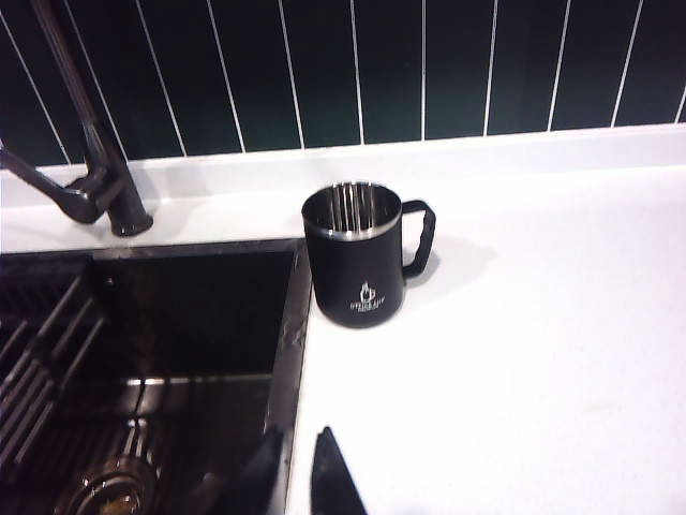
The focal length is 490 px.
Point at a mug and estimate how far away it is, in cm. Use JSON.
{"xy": [359, 264], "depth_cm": 39.3}
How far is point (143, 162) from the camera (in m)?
0.64
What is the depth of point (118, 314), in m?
0.60
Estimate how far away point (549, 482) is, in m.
0.32
